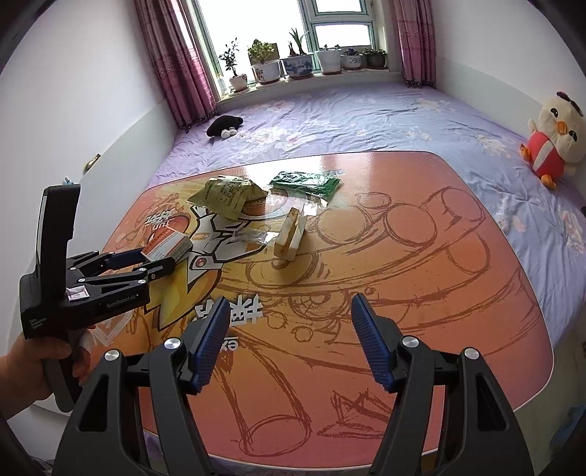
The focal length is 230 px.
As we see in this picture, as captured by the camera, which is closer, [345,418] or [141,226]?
[345,418]

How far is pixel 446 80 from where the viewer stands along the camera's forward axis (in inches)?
44.33

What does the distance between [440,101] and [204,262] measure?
178.5 cm

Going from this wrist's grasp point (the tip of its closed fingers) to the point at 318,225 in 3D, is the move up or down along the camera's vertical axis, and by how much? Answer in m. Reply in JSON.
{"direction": "up", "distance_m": 0.053}

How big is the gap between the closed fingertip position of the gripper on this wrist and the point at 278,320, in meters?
0.048

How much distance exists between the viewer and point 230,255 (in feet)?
0.734

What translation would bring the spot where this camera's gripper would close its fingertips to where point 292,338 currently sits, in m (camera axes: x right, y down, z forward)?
(-0.001, 0.036, 0.027)

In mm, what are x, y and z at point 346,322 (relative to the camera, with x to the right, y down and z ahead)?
(40, 61, 158)

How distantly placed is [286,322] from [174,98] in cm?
166.4

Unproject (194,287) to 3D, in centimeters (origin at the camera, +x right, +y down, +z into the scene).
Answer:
(-9.6, 4.6, 20.2)

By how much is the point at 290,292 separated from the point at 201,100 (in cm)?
164.2

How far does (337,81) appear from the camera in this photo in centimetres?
139.8

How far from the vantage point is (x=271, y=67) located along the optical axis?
4.205 ft

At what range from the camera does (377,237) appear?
20.9 cm

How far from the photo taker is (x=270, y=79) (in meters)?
1.362

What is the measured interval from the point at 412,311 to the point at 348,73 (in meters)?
1.832

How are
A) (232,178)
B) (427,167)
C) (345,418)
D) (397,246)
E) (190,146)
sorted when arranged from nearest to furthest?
(345,418), (397,246), (232,178), (427,167), (190,146)

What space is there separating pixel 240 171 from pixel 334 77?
1.573 m

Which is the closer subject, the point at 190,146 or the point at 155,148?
the point at 155,148

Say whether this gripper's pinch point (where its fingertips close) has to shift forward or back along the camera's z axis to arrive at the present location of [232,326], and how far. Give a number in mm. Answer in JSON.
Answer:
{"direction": "forward", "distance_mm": 41}

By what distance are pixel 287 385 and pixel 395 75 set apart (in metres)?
2.078

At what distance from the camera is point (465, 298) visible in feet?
0.479

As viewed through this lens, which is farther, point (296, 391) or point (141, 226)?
point (141, 226)

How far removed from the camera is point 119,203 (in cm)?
73.5

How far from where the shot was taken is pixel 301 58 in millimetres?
1214

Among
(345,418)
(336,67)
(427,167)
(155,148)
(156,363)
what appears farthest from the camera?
(336,67)

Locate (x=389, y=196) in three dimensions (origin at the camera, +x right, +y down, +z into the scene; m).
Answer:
(0.117, -0.053, 0.249)
